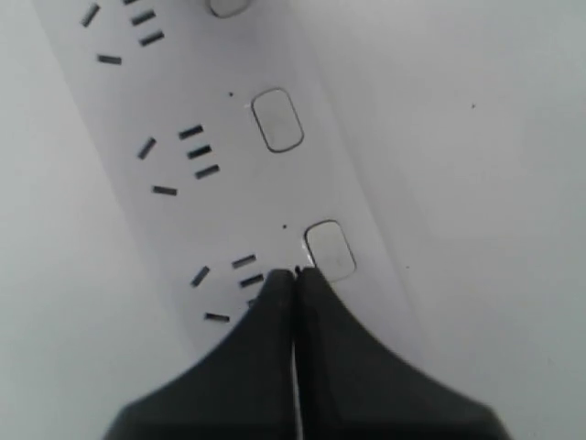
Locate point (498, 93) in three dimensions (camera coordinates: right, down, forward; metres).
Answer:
(0.068, -0.035, 0.149)

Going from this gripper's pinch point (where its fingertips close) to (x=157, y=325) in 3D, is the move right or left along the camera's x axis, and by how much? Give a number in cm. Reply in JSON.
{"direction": "left", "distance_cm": 5.0}

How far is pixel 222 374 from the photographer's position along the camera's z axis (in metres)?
0.068

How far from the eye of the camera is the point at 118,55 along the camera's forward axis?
0.449 ft

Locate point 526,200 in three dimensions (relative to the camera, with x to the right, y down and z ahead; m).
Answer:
(0.079, 0.000, 0.152)

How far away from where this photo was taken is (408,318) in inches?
6.18

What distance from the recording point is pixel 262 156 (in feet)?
0.460

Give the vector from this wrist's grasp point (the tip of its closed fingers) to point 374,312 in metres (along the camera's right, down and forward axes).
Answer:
(0.027, 0.006, 0.034)

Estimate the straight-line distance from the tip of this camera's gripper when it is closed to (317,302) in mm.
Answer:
26

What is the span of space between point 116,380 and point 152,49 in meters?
0.116

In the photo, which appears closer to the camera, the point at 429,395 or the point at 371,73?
the point at 429,395

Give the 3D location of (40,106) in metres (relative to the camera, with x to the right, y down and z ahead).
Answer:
(-0.088, -0.033, 0.160)

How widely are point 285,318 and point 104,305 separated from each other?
0.101 metres

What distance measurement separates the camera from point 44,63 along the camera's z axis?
0.159 m

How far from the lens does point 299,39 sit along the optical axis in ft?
0.471

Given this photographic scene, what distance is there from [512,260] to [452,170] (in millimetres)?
37

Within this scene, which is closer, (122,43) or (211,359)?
(211,359)

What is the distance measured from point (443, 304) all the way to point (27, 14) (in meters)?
0.175

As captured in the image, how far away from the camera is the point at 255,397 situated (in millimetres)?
60

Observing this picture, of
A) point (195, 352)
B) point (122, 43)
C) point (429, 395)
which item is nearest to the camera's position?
point (429, 395)

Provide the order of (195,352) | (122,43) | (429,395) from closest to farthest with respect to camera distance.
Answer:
(429,395) → (122,43) → (195,352)

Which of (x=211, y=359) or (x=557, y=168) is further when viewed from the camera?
(x=557, y=168)

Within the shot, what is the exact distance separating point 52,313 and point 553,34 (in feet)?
0.645

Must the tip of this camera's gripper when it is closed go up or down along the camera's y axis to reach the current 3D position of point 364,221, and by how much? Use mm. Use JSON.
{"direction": "up", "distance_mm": 25}

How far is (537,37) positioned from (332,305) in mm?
115

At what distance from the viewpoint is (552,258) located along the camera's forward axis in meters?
0.153

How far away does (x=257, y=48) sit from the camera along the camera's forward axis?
5.43 inches
